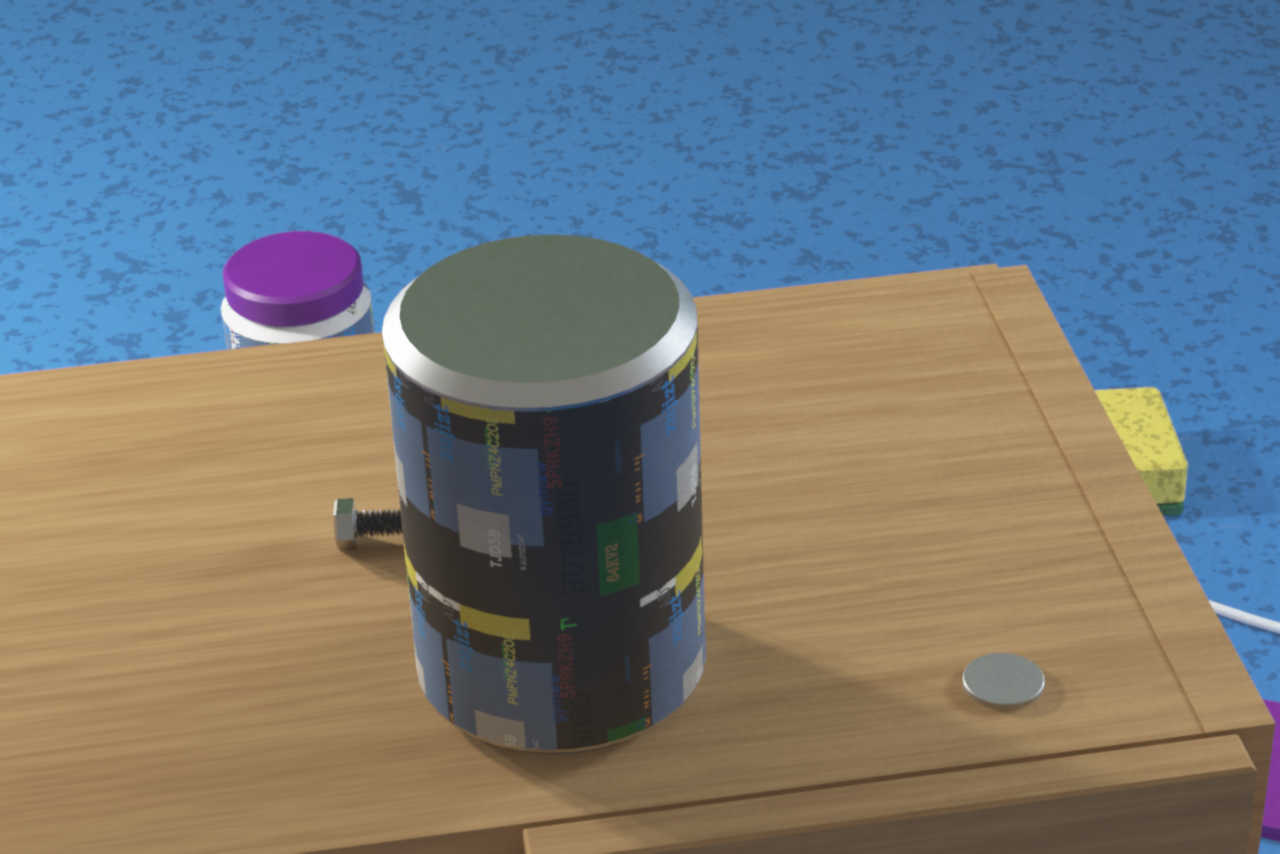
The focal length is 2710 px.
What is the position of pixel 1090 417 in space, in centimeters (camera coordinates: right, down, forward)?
(13.0, -0.3, 78.4)

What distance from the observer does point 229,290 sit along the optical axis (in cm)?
116.7

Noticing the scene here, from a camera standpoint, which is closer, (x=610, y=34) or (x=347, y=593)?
(x=347, y=593)

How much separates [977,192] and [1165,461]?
296mm

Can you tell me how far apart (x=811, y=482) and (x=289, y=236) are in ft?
1.608

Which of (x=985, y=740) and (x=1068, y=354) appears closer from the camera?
(x=985, y=740)

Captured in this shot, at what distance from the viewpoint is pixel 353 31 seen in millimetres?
1622

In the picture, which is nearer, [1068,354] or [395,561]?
[395,561]

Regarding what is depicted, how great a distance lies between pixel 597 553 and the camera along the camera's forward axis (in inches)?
24.95

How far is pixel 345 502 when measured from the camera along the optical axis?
741 mm

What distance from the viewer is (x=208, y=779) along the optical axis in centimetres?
66.8

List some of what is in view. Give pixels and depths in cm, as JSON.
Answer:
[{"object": "can", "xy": [550, 489], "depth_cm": 62.1}]

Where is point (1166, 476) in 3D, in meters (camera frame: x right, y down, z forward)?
(0.229, 0.022, 1.182)

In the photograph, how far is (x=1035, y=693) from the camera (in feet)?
2.235

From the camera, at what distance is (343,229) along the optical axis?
1427 mm

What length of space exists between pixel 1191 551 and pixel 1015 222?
289 millimetres

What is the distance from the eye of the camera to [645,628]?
25.72 inches

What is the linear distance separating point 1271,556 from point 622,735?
57.3 centimetres
